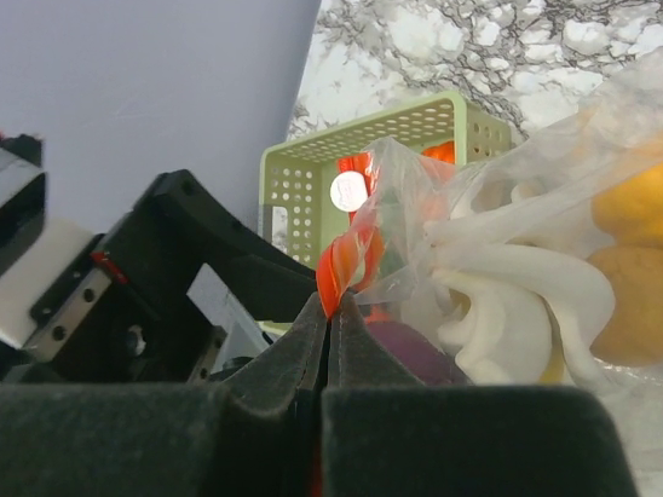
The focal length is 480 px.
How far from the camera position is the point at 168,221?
238 millimetres

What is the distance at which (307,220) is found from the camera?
23.27 inches

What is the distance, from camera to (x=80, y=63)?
56.0cm

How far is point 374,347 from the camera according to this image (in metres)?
0.095

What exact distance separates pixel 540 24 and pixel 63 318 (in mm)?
386

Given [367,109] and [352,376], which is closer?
[352,376]

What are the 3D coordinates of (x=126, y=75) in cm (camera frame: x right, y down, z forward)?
(-25.2, -21.4, 59.0)

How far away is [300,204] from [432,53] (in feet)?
0.763

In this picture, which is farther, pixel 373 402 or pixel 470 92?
pixel 470 92

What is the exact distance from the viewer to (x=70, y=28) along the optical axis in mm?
541

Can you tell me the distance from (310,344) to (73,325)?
13.9 cm

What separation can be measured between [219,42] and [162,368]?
1.717 feet

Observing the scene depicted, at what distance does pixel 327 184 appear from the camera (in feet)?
1.954

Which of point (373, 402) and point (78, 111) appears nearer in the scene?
point (373, 402)

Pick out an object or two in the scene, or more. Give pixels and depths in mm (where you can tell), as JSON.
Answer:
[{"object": "pale green basket", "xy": [382, 127], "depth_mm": 424}, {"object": "zip-top bag", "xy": [641, 90]}]

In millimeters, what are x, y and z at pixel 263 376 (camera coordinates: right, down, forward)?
(-11, 22, 82)

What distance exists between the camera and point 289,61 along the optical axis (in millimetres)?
686

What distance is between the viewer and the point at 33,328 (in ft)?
0.621
